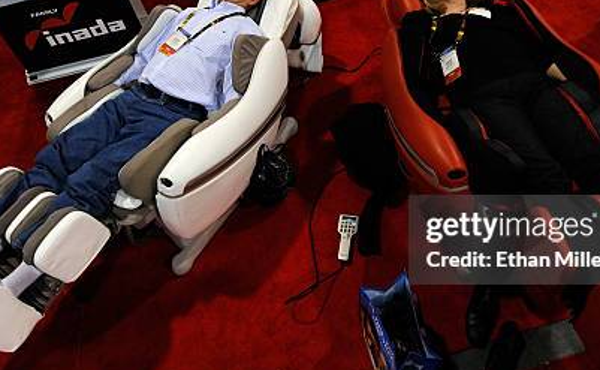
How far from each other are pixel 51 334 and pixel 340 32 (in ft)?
7.81

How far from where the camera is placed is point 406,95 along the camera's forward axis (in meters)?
1.85

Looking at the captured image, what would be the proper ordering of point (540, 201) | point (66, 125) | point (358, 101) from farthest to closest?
point (358, 101), point (66, 125), point (540, 201)

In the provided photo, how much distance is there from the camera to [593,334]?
160 centimetres

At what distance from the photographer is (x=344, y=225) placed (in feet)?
7.02

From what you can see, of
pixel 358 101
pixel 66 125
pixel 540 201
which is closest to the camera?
pixel 540 201

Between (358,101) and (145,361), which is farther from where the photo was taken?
(358,101)

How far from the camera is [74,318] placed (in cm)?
209

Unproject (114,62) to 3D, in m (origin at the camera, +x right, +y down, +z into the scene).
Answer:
(-0.86, -0.58, 2.17)

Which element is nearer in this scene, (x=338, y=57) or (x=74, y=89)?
(x=74, y=89)

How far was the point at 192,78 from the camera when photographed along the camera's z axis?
2.04 m

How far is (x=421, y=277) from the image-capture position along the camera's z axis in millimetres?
2030

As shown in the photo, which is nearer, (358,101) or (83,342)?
(83,342)

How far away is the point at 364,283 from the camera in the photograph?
6.67 ft

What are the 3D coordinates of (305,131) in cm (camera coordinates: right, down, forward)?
(4, -31, 263)

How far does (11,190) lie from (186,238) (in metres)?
0.65

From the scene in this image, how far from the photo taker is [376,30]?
309 centimetres

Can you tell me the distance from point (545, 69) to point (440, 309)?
3.78 feet

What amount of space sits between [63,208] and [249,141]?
69 cm

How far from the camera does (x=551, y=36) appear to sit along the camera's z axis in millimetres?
1908

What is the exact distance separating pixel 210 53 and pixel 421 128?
3.26ft

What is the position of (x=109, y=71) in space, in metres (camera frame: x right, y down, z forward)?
(-0.87, -0.53, 2.14)

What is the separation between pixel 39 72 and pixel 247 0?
1.68 metres
